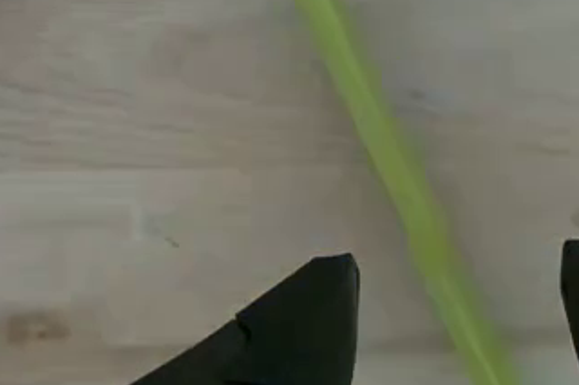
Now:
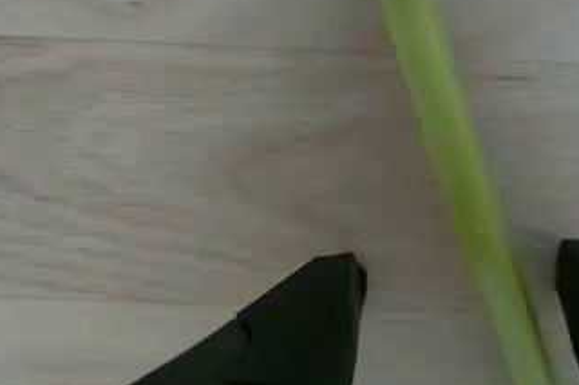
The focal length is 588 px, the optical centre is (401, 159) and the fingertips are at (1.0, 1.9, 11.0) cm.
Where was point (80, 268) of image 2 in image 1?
[65, 144]
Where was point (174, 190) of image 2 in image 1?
[131, 76]
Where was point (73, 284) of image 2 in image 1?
[61, 157]
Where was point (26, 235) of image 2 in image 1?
[19, 121]
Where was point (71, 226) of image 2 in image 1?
[54, 112]
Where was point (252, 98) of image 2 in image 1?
[182, 2]
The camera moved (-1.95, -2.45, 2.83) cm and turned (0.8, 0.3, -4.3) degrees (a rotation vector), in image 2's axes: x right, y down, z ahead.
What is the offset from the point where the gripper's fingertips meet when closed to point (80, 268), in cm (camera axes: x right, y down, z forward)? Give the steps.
In image 1: (65, 144)
Lens distortion: small
With the camera's turn undone = (65, 144) rotated by (-0.8, -0.3, 4.3) degrees = (63, 127)
Parallax in y = 127 - 268 = -141 px
Pixels from centre = 127 - 159 = -32 px
Depth = (focal length * move down - pixels from centre * move ahead) / parallax = (588 * (-2.45) - (-32) * 2.83) / (-141) = (-1440.6 - (-90.56)) / (-141) = -1350.04 / (-141) = 9.6 cm
Right of the camera = (x - centre x) * depth / focal length = (80 - 401) * 9.6 / 588 = -5.2 cm
Down from the camera = (y - centre y) * depth / focal length = (268 - 159) * 9.6 / 588 = 1.8 cm
Offset = (right, down, depth) - fingertips = (-5.2, 1.8, 9.6) - (1.0, 1.9, 11.0) = (-6.2, -0.1, -1.4) cm
Between the fingers? no
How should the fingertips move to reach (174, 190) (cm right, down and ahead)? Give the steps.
In image 1: (131, 76)
Lens distortion: small
With the camera's turn undone = (131, 76) rotated by (-0.8, -0.3, 4.3) degrees = (135, 64)
Parallax in y = 64 - 190 = -126 px
Pixels from centre = 64 - 159 = -95 px
Depth = (focal length * move down - pixels from centre * move ahead) / parallax = (588 * (-2.45) - (-95) * 2.83) / (-126) = (-1440.6 - (-268.85)) / (-126) = -1171.75 / (-126) = 9.3 cm
Right of the camera = (x - centre x) * depth / focal length = (174 - 401) * 9.3 / 588 = -3.6 cm
Down from the camera = (y - centre y) * depth / focal length = (190 - 159) * 9.3 / 588 = 0.5 cm
Offset = (right, down, depth) - fingertips = (-3.6, 0.5, 9.3) - (1.0, 1.9, 11.0) = (-4.6, -1.4, -1.7) cm
Between the fingers? no
